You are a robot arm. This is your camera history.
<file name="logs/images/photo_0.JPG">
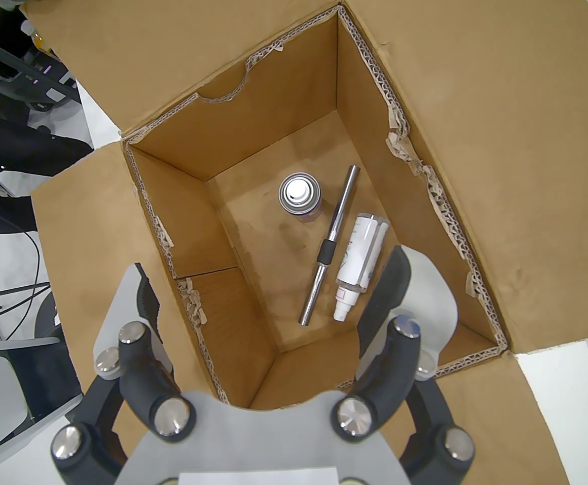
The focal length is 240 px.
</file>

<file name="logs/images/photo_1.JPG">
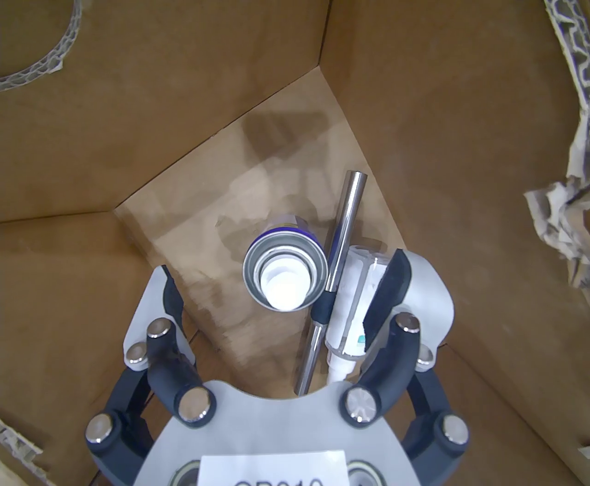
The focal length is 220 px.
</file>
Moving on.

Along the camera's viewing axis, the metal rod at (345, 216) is 0.19m out.
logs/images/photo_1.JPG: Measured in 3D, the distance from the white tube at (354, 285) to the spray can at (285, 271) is 0.10m.
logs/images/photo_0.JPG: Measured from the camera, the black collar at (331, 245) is 0.32m away.
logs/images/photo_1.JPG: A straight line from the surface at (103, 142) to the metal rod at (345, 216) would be 0.17m long.
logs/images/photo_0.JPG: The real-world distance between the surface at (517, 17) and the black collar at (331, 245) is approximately 0.25m.
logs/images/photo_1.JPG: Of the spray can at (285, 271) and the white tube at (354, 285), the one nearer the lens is the spray can.
